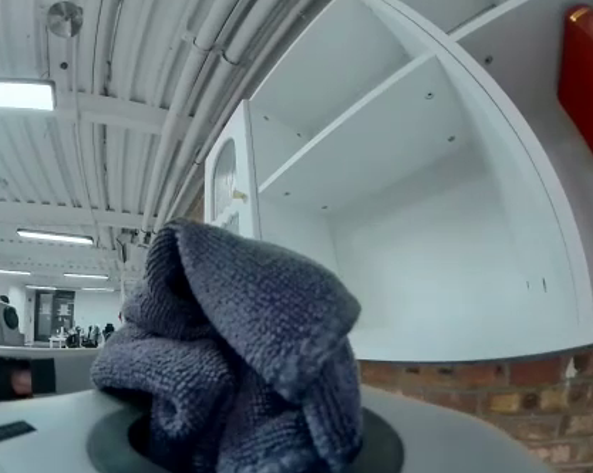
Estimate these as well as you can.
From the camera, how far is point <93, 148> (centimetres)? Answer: 139.5cm.
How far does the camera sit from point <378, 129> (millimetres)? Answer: 331mm.
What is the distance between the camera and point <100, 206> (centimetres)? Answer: 217.5cm.
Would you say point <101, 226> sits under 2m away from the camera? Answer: No.
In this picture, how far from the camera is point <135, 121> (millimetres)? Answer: 1237mm.
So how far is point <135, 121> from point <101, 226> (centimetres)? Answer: 217.6cm.
